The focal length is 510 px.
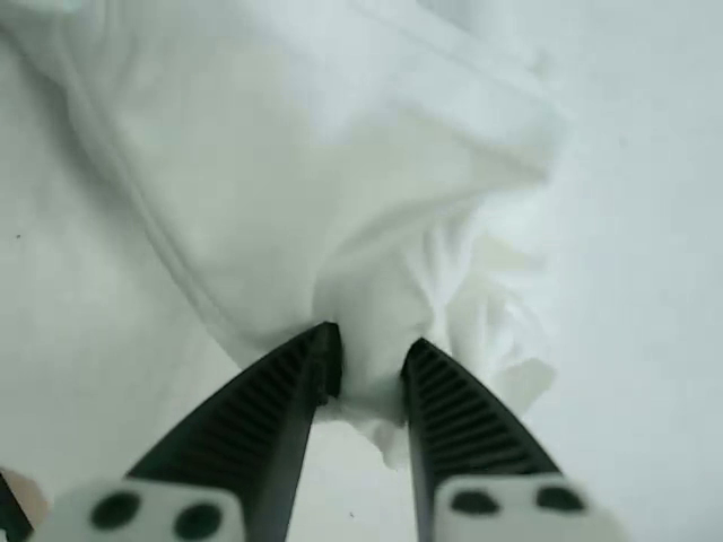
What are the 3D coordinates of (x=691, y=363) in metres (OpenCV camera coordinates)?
(0.121, 0.035, 0.193)

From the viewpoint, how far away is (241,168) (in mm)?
141

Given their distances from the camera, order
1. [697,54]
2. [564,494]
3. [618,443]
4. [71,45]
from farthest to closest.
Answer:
[618,443] → [697,54] → [71,45] → [564,494]

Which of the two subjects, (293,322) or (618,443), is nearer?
(293,322)

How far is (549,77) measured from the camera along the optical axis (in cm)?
15.1

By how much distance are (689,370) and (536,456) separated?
0.141m

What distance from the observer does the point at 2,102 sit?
0.435 feet

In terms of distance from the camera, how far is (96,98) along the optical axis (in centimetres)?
12.9

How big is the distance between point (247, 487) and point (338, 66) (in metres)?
0.106

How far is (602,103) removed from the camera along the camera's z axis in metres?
0.156

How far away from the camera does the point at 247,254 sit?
0.146m

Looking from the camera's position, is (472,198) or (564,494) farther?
(472,198)

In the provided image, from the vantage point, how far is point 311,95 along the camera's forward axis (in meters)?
0.138

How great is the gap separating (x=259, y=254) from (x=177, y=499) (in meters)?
0.082

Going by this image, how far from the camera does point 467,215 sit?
0.490ft

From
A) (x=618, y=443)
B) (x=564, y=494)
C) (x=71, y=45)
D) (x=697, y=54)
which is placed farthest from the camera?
(x=618, y=443)

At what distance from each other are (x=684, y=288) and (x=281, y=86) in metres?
0.153

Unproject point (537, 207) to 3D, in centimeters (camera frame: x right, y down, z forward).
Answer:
(5.2, -2.0, 16.0)

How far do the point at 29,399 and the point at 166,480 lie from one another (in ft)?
0.357

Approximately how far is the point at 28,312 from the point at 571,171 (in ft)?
0.557

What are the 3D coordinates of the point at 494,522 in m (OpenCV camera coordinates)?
(0.017, 0.035, 0.072)

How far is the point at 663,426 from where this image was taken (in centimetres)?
20.1
